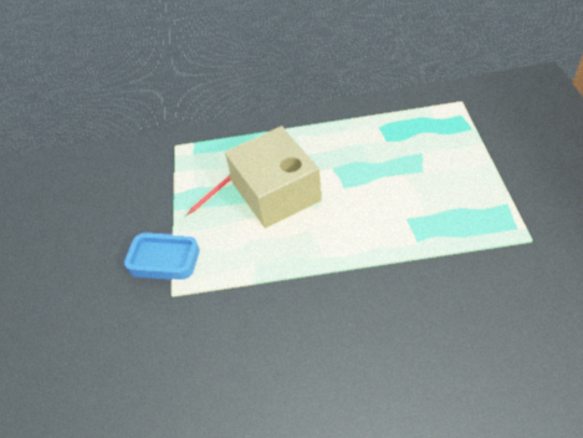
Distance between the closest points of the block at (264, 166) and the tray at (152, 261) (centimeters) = 8.2
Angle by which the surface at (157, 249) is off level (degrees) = 2
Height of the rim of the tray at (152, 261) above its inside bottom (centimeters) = 1.0
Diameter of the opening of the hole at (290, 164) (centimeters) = 2.7
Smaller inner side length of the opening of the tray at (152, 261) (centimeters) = 4.2
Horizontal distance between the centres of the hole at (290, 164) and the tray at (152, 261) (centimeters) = 18.5
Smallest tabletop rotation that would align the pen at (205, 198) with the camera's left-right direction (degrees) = 50
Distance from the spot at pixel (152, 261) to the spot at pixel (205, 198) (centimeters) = 11.4
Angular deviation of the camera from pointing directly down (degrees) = 40
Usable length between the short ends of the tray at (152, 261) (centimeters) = 7.0
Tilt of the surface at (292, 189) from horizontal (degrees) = 89
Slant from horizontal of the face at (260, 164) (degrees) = 0
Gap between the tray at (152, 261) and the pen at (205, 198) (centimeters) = 3.8
